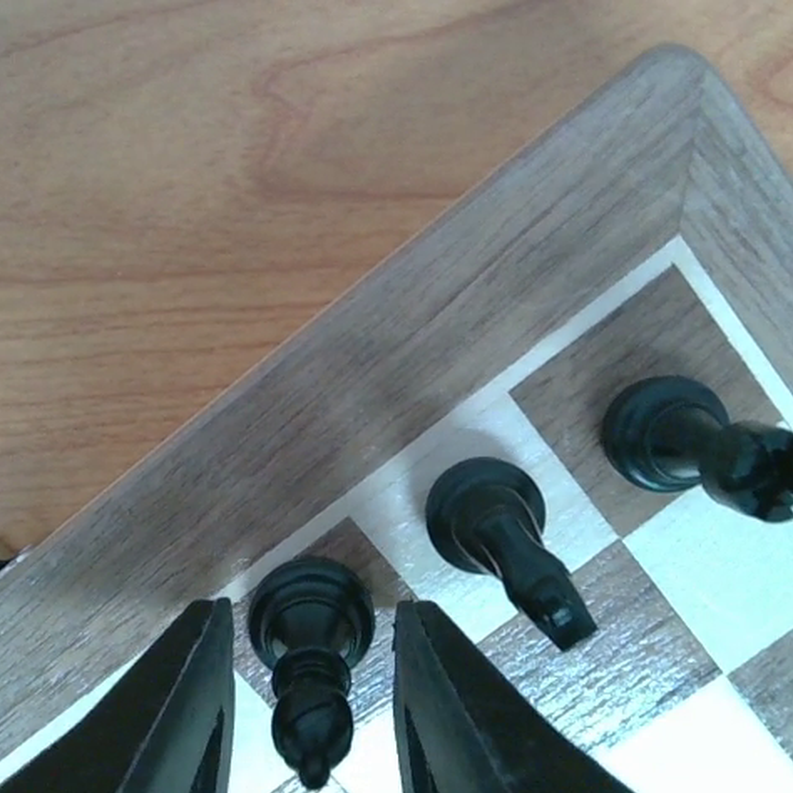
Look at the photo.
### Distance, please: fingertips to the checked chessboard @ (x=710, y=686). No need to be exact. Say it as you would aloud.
Seven centimetres

